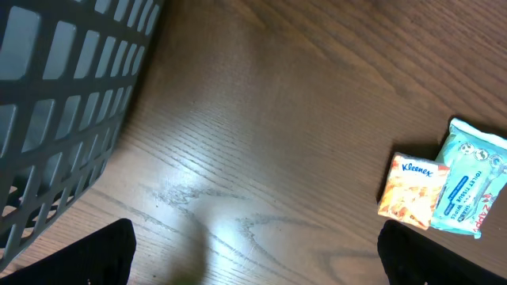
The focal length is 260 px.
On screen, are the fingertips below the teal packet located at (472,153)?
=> Yes
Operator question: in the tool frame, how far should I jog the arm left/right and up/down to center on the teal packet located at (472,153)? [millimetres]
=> 241 mm right, 63 mm down
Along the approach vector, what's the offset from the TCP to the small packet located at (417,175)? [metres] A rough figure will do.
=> 0.17 m
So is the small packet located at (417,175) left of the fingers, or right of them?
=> Right
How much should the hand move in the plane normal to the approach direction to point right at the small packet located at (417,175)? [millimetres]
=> 179 mm right, 83 mm down
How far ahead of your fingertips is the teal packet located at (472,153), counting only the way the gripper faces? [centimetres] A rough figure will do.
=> 18 cm
